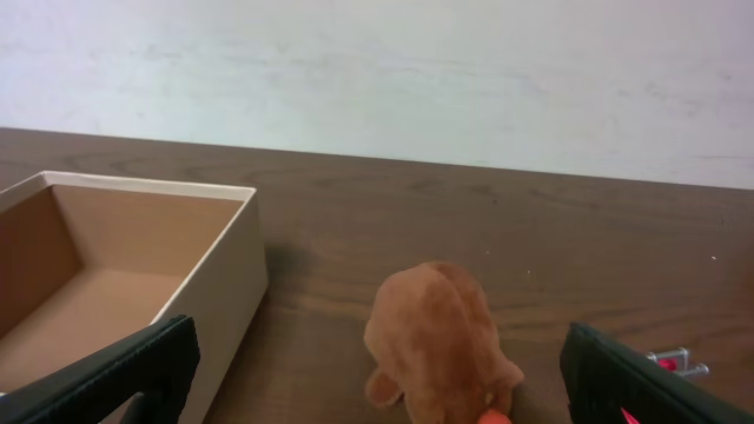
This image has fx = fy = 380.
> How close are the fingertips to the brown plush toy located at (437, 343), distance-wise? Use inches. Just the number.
5.3
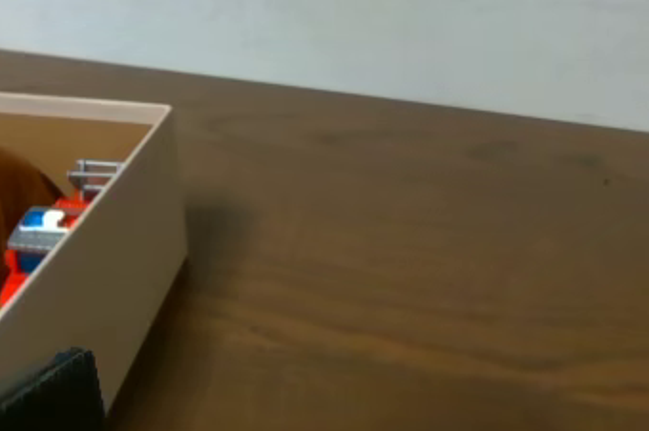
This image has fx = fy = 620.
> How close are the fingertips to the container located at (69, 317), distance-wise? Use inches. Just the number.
7.3
